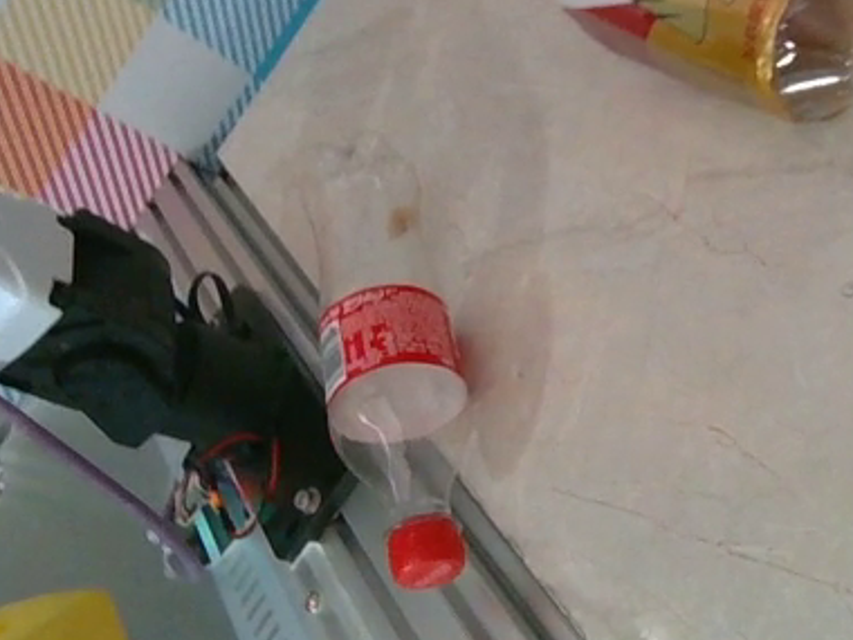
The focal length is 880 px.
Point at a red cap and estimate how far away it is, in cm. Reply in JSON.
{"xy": [427, 544], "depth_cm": 33.7}
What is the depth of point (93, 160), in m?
0.693
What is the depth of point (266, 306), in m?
0.555
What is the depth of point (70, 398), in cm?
39.5
